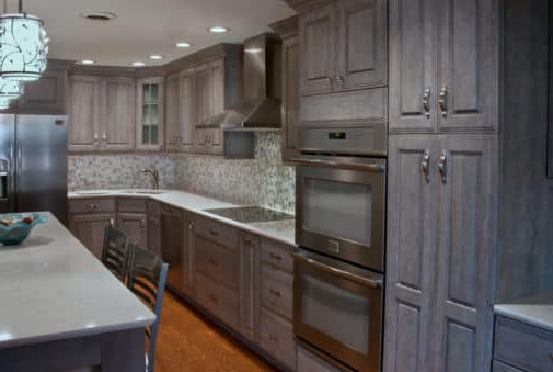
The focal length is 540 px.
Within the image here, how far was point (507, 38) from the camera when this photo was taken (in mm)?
2026

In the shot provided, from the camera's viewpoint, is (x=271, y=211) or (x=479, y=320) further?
(x=271, y=211)

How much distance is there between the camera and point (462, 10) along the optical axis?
2.11 metres

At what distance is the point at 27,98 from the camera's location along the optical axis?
575 centimetres

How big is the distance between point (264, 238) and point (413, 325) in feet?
4.63

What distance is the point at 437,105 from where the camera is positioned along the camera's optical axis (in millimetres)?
2243

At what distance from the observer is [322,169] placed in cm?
297

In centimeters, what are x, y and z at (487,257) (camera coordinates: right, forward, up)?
(81, 208, -27)

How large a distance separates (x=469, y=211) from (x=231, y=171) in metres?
3.62

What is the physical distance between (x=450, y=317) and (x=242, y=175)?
3300 mm

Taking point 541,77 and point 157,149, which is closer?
point 541,77

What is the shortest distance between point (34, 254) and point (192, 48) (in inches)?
112

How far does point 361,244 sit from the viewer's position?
2693 mm

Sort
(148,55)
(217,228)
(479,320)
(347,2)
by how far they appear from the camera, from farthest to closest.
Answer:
(148,55)
(217,228)
(347,2)
(479,320)

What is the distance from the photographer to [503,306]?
205 centimetres

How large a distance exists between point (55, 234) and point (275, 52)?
2123 mm

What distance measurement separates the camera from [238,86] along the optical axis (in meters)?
4.84

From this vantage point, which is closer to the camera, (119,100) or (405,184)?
(405,184)

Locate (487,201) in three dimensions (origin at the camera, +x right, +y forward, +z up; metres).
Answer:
(0.81, 2.06, -0.06)

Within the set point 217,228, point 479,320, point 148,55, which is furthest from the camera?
point 148,55

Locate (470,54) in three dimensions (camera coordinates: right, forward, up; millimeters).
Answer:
(756, 2094, 513)

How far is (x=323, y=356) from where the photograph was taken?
9.85 ft

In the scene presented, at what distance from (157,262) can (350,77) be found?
4.35 feet
